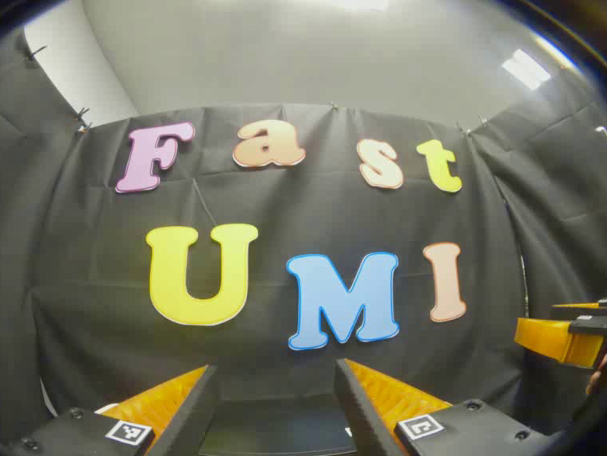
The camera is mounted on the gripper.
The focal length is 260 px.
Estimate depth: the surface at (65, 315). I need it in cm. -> Looks like 51.6 cm.
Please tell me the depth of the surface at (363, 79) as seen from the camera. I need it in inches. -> Roughly 82.4 in.
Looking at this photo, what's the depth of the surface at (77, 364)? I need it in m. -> Approximately 0.473 m.
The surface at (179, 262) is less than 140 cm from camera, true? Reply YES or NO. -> YES
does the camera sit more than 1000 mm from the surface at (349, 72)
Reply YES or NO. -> YES
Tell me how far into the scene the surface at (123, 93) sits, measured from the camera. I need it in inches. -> The surface at (123, 93) sits about 72.8 in away.
